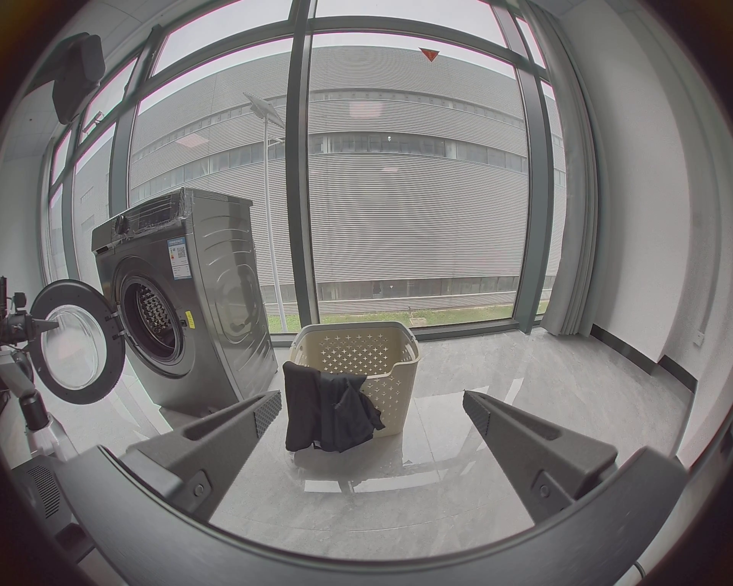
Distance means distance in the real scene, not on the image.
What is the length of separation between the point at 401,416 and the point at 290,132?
1.253 meters

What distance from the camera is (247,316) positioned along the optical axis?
2.272ft

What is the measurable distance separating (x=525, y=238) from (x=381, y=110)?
1.231 metres

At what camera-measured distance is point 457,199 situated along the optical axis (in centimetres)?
103.3

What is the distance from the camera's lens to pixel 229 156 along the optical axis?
2.752 ft

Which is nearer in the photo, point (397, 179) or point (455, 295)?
point (397, 179)

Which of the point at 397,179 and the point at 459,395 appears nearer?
the point at 459,395

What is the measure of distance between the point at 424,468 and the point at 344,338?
1.736 ft

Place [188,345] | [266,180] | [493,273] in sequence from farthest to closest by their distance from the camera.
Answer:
[493,273]
[266,180]
[188,345]

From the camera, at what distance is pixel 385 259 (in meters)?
1.118

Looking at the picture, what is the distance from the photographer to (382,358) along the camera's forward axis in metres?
0.764

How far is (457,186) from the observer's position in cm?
100.9

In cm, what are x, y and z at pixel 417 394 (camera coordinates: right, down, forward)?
(22.2, 44.9, 80.5)

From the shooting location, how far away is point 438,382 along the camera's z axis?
2.823 ft

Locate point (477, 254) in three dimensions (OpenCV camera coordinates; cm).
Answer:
(69.9, -24.5, 114.7)

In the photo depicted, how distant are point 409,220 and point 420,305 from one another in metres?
0.520

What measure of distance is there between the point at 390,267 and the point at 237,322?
32.35 inches

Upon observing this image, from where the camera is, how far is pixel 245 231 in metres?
0.687

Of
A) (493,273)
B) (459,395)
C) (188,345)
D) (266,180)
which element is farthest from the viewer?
(493,273)

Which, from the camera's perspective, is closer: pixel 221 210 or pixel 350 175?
pixel 221 210

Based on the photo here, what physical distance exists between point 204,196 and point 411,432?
40.27 inches

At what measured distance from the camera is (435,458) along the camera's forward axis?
1.685 ft

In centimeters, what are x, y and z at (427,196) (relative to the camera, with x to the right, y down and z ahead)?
(33.8, -53.9, 101.9)
